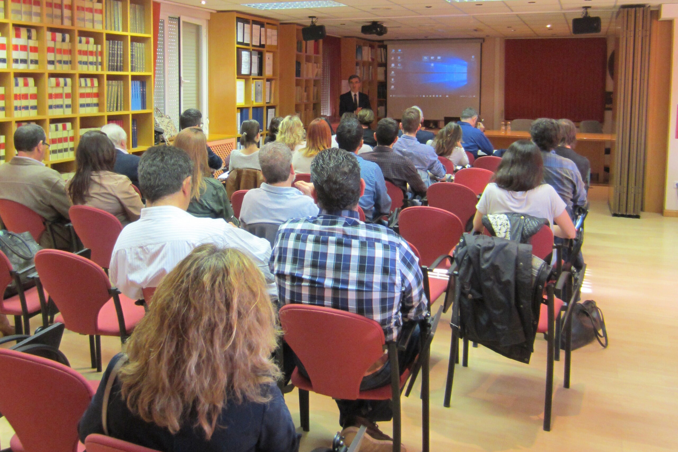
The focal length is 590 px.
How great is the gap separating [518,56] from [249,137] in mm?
9730

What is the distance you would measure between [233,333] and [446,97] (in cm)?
1297

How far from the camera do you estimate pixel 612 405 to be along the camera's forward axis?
2934 mm

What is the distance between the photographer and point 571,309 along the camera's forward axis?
9.99 ft

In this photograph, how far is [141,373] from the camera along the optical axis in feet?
3.96

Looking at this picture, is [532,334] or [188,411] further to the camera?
[532,334]

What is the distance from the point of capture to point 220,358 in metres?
1.19

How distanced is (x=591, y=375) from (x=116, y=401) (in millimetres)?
2786

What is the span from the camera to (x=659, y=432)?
2691mm

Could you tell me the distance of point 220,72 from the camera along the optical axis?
873 cm

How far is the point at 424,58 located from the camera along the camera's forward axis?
13.4 meters

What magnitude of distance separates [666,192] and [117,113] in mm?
6756

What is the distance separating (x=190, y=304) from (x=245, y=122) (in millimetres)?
4166

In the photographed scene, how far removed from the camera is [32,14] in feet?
17.0

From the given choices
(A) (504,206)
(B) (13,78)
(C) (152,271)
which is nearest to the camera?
(C) (152,271)

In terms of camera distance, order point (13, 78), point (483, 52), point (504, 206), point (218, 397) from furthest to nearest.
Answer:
point (483, 52) → point (13, 78) → point (504, 206) → point (218, 397)

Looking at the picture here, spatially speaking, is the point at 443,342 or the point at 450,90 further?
the point at 450,90

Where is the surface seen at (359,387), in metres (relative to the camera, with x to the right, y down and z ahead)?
(0.08, 0.59, 2.15)

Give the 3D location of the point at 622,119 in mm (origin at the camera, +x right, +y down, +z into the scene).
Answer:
(3613, -1353, 7543)

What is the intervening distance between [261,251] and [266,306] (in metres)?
1.16

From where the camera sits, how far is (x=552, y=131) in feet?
13.8

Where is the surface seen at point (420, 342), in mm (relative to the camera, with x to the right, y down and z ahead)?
(317, 451, 2295)
